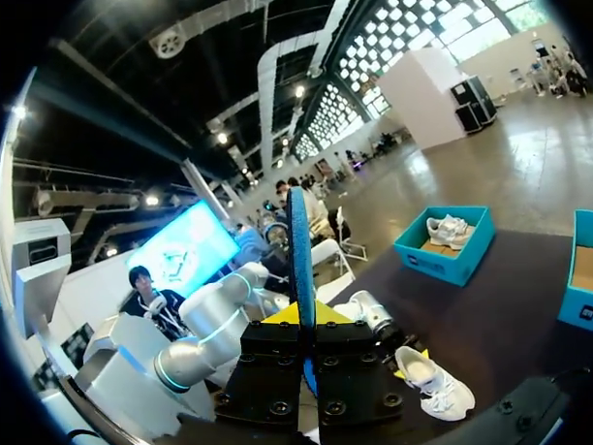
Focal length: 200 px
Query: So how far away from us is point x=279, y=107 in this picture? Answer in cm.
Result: 690 centimetres.
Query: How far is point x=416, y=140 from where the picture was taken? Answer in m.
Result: 5.17 metres.
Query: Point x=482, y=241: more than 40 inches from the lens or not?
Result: No.
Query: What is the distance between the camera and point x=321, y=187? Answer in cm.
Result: 733 centimetres.
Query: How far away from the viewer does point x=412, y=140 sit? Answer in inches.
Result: 232 inches.
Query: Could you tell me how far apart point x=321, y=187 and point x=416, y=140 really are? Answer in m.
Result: 3.75 metres.
